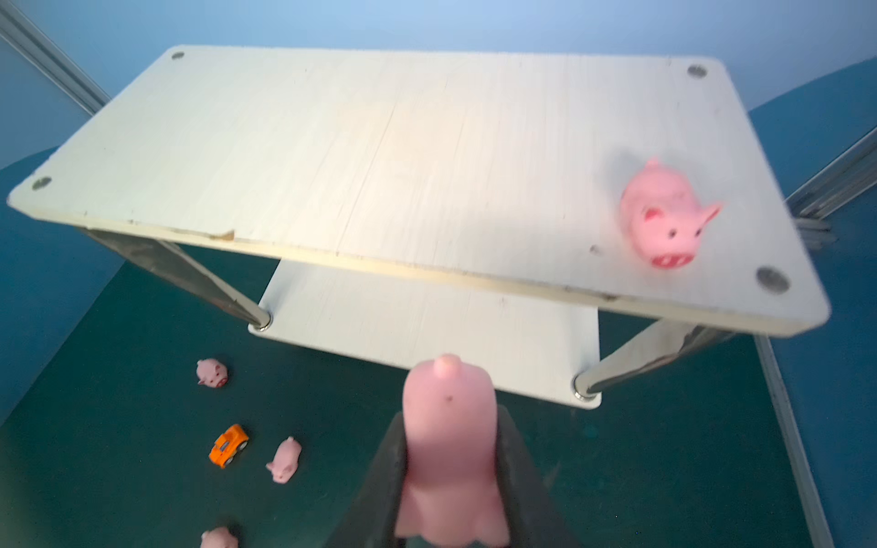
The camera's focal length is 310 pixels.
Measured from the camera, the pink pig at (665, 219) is 13.7 cm away.
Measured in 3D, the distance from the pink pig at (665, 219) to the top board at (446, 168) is 12.0 cm.
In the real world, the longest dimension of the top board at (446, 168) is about 49.7 cm.
